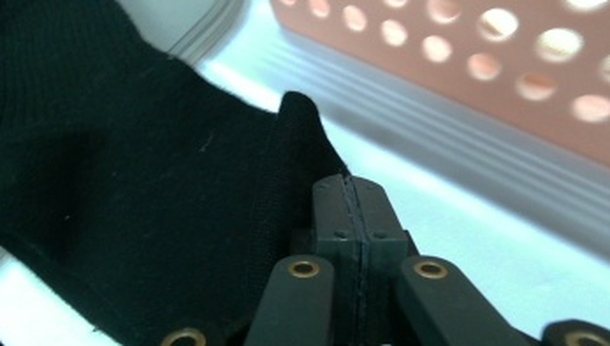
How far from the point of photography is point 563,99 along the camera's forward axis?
10.2 centimetres

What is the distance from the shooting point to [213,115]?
0.128 metres

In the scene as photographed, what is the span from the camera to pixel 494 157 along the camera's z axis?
4.76 inches

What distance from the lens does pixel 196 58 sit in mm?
163

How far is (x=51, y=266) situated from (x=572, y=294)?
139 millimetres

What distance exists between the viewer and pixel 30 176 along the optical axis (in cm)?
11.1

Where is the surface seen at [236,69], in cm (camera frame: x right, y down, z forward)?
(-2.8, -4.2, 15.7)

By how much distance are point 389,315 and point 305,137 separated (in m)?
0.052

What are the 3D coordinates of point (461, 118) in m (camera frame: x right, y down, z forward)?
(0.053, -0.018, 0.129)

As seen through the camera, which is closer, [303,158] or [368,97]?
[303,158]

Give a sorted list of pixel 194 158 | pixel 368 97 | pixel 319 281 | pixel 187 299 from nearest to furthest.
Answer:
pixel 319 281 → pixel 187 299 → pixel 194 158 → pixel 368 97

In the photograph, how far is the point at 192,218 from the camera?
101mm

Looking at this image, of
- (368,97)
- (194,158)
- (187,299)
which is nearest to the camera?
(187,299)

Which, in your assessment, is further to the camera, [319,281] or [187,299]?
[187,299]

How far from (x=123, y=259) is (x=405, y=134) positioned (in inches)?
3.69

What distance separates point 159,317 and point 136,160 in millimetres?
51

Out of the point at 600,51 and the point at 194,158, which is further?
the point at 194,158

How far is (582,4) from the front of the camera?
8.0 cm

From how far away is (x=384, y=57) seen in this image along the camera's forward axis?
13.5 centimetres

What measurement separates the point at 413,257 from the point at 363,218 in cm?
1.4

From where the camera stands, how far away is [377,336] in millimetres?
77

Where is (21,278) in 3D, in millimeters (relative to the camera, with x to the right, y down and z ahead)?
(-95, 35, 127)
